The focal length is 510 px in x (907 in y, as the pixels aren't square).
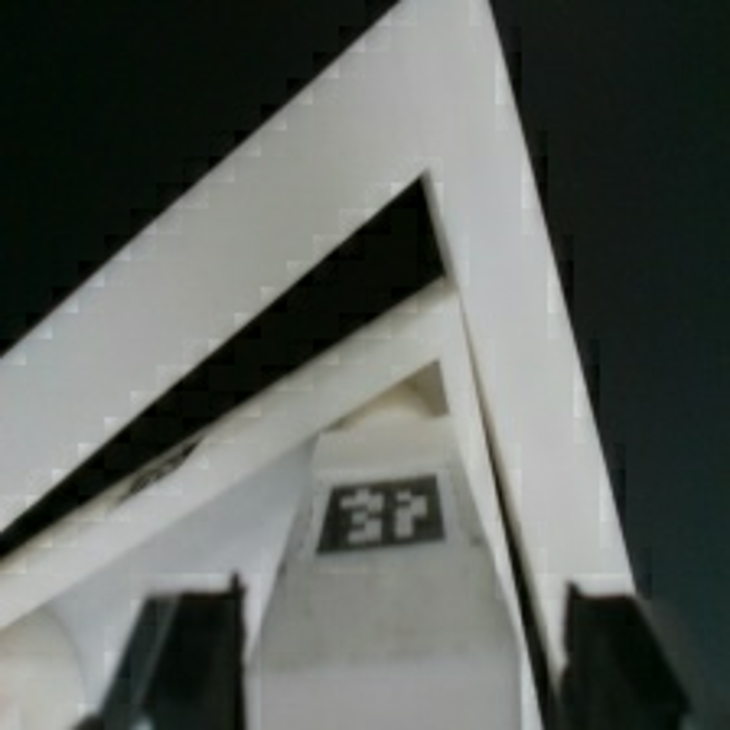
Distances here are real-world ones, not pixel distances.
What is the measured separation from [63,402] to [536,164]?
12.4cm

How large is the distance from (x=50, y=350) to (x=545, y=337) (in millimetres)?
115

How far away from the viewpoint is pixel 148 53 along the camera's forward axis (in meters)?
0.141

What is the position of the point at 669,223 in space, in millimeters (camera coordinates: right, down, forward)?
(81, -21, 140)

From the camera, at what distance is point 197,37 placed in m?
0.141

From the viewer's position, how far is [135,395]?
12.2cm

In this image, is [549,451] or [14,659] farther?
[14,659]

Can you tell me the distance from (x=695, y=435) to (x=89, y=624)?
0.178 m

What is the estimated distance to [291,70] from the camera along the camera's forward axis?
141mm

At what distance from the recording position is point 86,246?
146 mm

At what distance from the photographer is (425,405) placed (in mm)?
129

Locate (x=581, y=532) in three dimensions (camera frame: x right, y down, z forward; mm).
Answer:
(48, 22, 118)

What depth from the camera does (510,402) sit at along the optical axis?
117 mm

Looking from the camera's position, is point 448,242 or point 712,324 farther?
point 712,324

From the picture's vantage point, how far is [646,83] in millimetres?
137

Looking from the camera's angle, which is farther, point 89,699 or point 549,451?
point 89,699

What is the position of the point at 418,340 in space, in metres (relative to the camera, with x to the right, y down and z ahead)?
(0.011, -0.002, 0.118)

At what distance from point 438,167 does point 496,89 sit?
0.050ft

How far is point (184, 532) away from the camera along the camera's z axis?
0.151 meters

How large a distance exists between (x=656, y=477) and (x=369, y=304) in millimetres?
85
